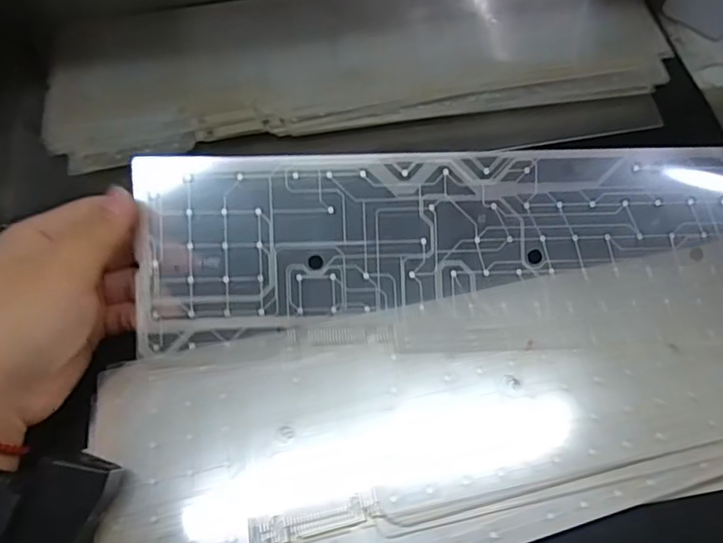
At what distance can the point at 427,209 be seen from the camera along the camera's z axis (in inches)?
12.42

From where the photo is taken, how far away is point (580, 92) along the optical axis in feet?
1.288

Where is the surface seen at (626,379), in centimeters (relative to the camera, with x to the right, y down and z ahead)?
(14.7, 6.0, 29.1)

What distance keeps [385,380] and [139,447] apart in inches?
5.25

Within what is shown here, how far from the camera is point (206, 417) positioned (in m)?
0.309

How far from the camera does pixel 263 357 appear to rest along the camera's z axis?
31.7 cm

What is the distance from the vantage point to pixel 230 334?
0.319 meters

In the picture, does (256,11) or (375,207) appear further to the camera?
(256,11)

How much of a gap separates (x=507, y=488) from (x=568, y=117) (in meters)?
0.269

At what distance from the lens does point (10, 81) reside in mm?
461

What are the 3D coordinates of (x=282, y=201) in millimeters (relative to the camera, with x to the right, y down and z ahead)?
(-42, -38, 323)

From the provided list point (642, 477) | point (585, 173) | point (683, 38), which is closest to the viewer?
point (642, 477)

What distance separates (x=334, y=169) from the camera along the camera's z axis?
32.0cm

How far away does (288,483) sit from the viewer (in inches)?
11.29

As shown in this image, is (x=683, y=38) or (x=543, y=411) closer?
(x=543, y=411)

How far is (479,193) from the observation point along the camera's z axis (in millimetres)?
312

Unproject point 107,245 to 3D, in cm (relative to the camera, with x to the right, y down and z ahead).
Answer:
(-12.8, -1.2, 30.3)

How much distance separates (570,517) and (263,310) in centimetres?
19.7

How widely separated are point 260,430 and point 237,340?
5.2 cm

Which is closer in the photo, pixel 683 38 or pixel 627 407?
pixel 627 407

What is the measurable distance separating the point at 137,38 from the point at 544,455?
0.432m

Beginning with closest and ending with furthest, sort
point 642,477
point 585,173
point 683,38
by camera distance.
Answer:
point 642,477
point 585,173
point 683,38

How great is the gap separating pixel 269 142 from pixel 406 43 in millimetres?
171
